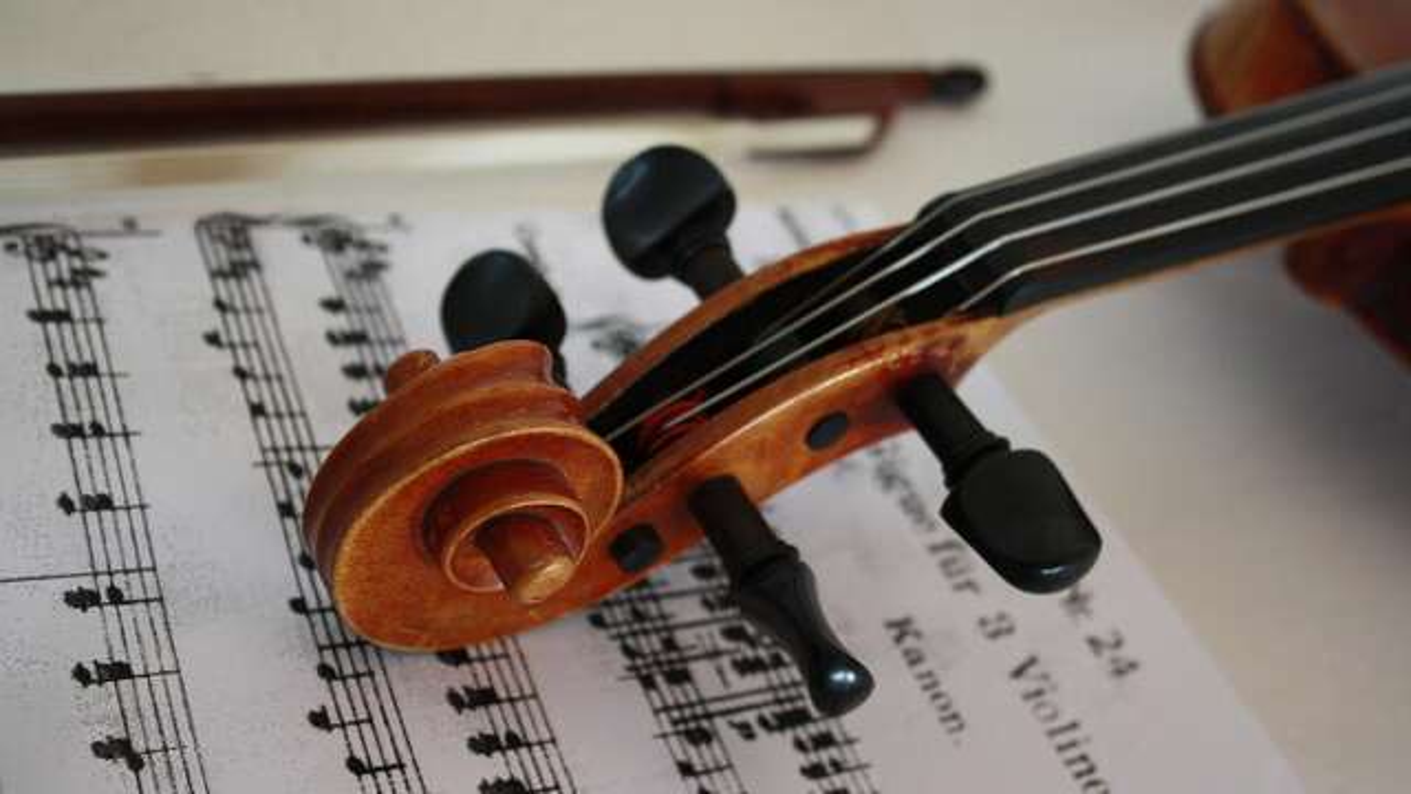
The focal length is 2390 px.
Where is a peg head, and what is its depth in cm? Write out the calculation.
Location: (1024, 521)
Edges: (966, 470), (1083, 574)
Apparent size = sqrt((1083 - 966)^2 + (574 - 470)^2) = 157 px
Real size: about 2.2 cm
Depth = focal length * real size / apparent size = 2390 * 2.2 / 157 = 33.5 cm
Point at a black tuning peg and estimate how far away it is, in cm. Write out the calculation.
Location: (779, 594)
Edges: (704, 481), (854, 706)
Apparent size = sqrt((854 - 704)^2 + (706 - 481)^2) = 270 px
Real size: about 3.8 cm
Depth = focal length * real size / apparent size = 2390 * 3.8 / 270 = 33.6 cm
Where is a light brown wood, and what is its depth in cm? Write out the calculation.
Location: (543, 521)
Edges: (318, 561), (1013, 323)
Apparent size = sqrt((1013 - 318)^2 + (561 - 323)^2) = 735 px
Real size: about 10.1 cm
Depth = focal length * real size / apparent size = 2390 * 10.1 / 735 = 32.8 cm
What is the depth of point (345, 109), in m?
0.43
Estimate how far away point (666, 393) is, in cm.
35.9
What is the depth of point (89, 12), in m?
0.44
